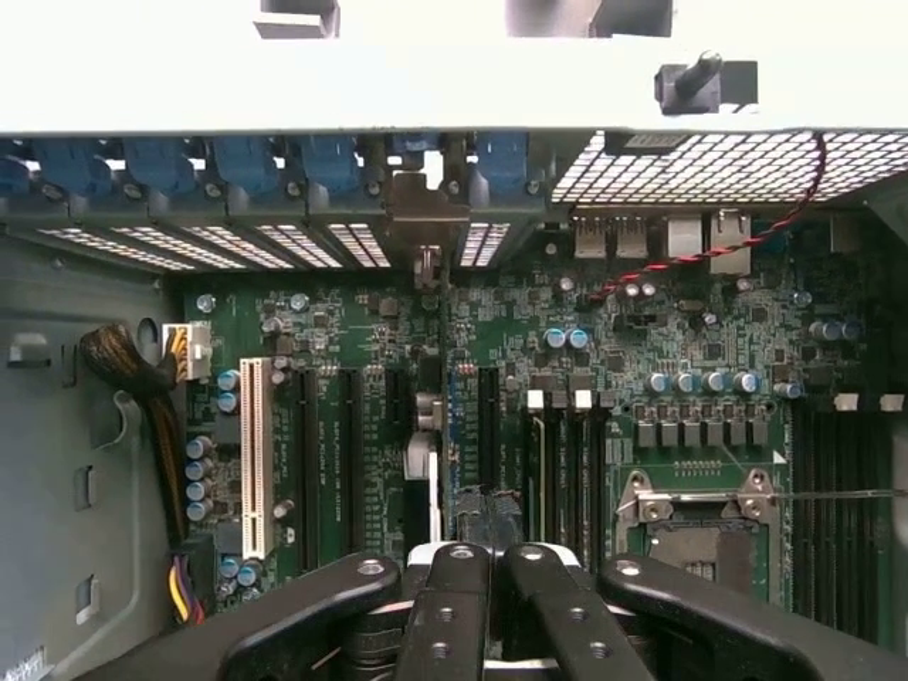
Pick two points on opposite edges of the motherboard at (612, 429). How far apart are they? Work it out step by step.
Physical size ≈ 31.3 cm
Edges: (187, 429), (873, 429)
Apparent size = 873 - 187 = 686 px
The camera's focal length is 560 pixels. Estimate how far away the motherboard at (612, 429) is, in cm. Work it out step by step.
Distance from the camera = focal length × physical size / apparent size = 560 × 31.3 / 686 = 25.6 cm
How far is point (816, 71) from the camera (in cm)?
10.4
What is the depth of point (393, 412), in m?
0.244
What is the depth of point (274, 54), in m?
0.100
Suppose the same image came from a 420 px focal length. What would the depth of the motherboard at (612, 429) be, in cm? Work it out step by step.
Distance from the camera = focal length × physical size / apparent size = 420 × 31.3 / 686 = 19.2 cm
